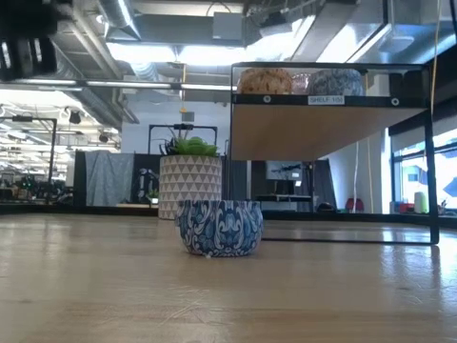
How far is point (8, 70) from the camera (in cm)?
29.1
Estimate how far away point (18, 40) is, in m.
0.278
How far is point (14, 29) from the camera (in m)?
0.258
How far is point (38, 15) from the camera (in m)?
0.223
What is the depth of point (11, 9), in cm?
22.7
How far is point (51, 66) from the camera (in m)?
0.311
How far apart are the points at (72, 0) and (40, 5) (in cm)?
9.2
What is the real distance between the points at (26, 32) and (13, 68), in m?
0.048
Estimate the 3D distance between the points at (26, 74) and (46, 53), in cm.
3.5
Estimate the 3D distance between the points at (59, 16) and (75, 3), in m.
0.122
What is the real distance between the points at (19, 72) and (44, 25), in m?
0.053
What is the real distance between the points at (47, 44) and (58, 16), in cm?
10.6
